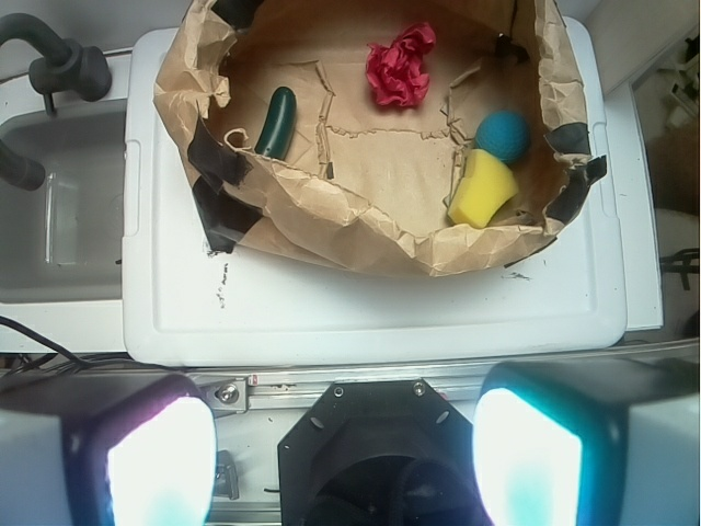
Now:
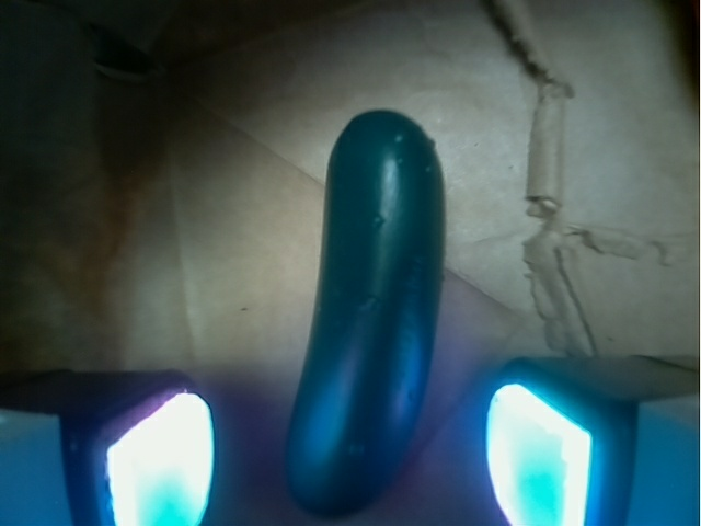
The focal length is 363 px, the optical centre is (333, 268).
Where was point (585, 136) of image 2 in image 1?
[331, 108]
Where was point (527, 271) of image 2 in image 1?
[312, 139]
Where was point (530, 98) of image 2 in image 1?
[320, 96]
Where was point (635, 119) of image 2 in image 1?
[345, 105]
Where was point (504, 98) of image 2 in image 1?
[313, 95]
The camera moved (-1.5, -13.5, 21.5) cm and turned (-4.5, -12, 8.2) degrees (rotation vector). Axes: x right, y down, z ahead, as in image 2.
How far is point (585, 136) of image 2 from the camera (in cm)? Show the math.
Same point in image 1: (331, 108)
Lens distortion: too large to triangulate
Depth ≈ 7.6 cm
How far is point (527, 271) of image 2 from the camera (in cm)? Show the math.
Same point in image 1: (312, 139)
Lens distortion: small
Without the rotation = (312, 139) rotated by (4.5, 12, -8.2) degrees = (368, 104)
Shift in y = 104 - 271 = -167 px
Pixels from centre = 104 - 268 = -164 px
Depth = (focal length · move down - pixels from centre · move ahead) / shift = (363 · (-13.5) - (-164) · 21.5) / (-167) = (-4900.5 - (-3526)) / (-167) = -1374.5 / (-167) = 8.2 cm
